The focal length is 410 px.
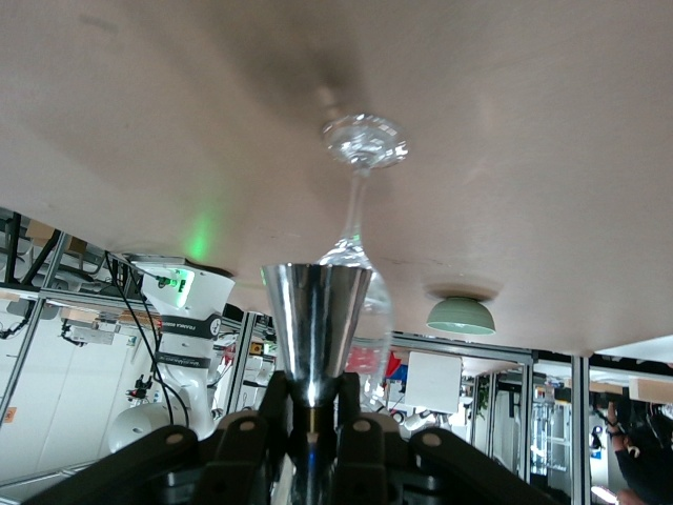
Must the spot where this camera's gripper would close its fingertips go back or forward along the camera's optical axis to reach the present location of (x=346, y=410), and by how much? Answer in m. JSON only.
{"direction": "back", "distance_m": 0.034}

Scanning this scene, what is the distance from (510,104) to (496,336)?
3.600ft

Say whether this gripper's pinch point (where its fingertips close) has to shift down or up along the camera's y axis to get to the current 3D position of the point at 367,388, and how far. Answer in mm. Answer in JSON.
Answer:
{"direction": "down", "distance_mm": 21}

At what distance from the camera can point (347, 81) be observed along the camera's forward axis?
252mm

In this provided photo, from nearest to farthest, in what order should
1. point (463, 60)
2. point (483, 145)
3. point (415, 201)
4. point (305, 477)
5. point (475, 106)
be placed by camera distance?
point (305, 477)
point (463, 60)
point (475, 106)
point (483, 145)
point (415, 201)

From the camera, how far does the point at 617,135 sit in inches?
10.32

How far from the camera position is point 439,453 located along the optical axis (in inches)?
4.10

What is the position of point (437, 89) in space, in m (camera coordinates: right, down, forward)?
(0.060, -0.102, 0.247)

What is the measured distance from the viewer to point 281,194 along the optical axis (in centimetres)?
43.7

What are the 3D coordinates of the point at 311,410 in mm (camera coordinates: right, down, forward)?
(-10, 54, 142)

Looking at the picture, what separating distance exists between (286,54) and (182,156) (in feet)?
0.626

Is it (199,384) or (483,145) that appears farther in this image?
(199,384)

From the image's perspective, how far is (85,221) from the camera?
663 millimetres

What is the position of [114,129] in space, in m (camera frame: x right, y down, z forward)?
(-0.198, -0.112, 0.355)

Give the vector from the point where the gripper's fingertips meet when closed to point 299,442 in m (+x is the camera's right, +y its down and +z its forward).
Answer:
(-0.004, 0.002, -0.023)

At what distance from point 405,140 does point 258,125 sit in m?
0.114

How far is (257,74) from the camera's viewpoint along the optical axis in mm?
258

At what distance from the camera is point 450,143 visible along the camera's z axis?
299 millimetres

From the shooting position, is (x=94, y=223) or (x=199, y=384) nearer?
(x=94, y=223)

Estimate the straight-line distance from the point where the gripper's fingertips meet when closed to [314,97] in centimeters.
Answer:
20.1

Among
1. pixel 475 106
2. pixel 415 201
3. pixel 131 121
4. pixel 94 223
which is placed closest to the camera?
pixel 475 106

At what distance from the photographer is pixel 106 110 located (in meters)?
0.326

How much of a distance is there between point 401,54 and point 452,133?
0.267 feet

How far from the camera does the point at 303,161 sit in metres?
0.360

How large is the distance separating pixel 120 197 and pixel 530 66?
1.610 ft

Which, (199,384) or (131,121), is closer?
(131,121)

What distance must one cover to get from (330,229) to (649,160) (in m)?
0.334
